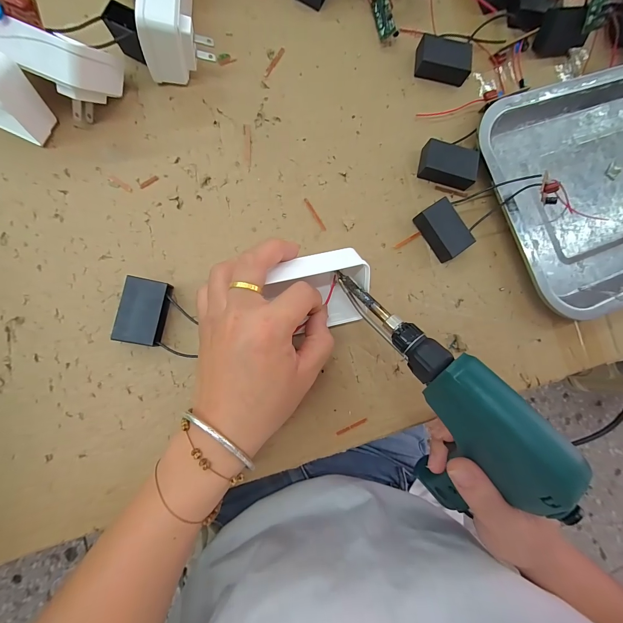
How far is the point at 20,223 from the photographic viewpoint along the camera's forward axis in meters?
0.225

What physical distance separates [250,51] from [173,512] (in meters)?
0.356

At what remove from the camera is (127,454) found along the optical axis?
0.715 feet

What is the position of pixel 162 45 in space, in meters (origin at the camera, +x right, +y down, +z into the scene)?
(-0.107, -0.191, 0.214)

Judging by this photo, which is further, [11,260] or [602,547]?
[602,547]

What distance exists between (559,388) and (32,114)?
63.21 inches

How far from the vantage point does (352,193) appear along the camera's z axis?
0.263 m

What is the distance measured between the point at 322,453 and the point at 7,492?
221mm

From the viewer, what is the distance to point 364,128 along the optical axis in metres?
0.270

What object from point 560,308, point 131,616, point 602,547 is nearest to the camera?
point 131,616

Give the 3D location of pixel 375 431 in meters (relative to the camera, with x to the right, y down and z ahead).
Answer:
(0.053, 0.099, 0.245)

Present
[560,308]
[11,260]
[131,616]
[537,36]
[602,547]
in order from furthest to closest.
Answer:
[602,547]
[537,36]
[560,308]
[11,260]
[131,616]

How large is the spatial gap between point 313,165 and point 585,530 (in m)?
1.726

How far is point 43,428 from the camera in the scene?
0.698ft

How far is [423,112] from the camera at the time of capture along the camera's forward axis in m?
0.280

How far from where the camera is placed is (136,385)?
0.224m

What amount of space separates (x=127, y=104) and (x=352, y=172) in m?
0.193

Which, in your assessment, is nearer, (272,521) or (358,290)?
(358,290)

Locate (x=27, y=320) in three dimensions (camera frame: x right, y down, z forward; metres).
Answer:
(-0.209, 0.007, 0.219)

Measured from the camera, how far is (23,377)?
0.215 m

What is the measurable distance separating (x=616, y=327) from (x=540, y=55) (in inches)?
11.07

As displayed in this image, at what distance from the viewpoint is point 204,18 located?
0.852ft

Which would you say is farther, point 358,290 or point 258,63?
point 258,63
